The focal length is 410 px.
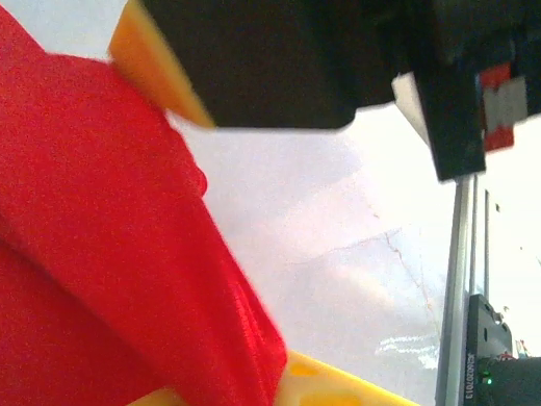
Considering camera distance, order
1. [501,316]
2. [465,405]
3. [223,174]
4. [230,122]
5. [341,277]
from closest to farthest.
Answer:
[230,122]
[223,174]
[341,277]
[465,405]
[501,316]

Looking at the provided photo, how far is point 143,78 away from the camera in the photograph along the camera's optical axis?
0.108 metres

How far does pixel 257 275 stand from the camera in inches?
9.52

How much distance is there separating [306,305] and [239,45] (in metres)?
0.199

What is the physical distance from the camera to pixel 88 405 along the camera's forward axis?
15.0 centimetres

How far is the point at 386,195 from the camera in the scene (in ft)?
1.255

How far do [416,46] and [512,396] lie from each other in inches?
13.80

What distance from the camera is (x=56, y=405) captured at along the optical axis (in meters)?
0.143

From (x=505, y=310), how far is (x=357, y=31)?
0.486 m

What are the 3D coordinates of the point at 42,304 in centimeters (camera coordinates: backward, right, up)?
(-15.1, -8.7, -3.9)

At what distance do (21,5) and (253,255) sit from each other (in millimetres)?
179

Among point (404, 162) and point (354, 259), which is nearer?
point (354, 259)

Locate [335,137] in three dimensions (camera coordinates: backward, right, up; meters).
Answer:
(-0.361, 0.057, 0.056)

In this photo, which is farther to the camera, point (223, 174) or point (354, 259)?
point (354, 259)

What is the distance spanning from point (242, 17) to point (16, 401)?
0.474 ft

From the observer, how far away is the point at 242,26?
87mm

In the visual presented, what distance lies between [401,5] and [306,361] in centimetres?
7.5

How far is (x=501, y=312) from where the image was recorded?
46.1 centimetres

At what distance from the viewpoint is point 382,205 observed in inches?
14.62

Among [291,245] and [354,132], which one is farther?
[354,132]

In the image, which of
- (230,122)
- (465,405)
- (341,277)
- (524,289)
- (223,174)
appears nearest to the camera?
(230,122)

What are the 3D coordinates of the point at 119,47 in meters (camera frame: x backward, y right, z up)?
(-0.106, -0.039, 0.040)

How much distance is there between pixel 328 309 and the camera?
0.271 meters
